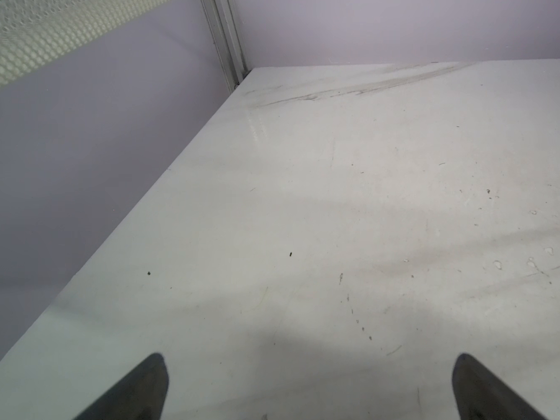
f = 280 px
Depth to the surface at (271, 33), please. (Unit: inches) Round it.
17
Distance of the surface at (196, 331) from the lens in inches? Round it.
7
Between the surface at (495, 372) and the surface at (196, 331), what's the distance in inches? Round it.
7
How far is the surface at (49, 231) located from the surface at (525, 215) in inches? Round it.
14
